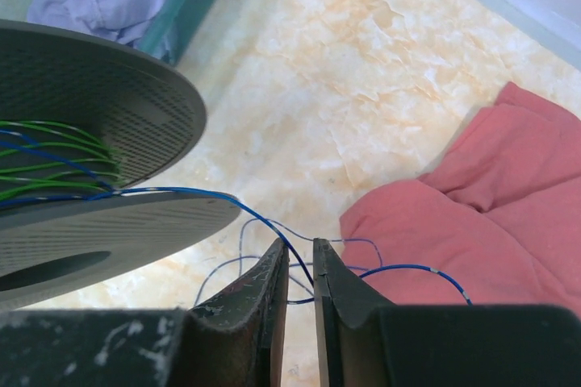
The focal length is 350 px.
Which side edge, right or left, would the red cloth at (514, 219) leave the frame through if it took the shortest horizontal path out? right
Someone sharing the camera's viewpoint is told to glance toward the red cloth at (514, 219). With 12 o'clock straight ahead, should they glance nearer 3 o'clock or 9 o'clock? 3 o'clock
